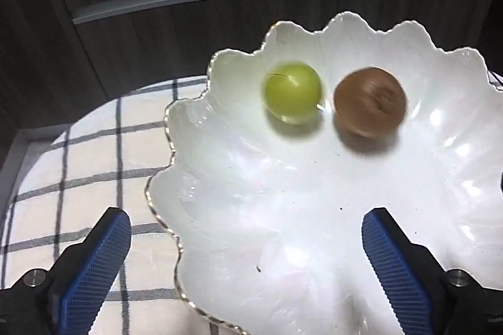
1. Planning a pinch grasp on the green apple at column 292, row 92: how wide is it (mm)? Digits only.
46
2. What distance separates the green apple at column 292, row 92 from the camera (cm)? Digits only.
23.8
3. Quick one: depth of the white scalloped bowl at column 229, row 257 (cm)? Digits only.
19.6
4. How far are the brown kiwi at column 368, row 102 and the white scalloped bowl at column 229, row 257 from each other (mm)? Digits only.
144
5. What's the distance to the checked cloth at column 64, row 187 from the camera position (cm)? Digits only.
26.6
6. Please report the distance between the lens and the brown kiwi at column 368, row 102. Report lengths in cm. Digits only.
22.6
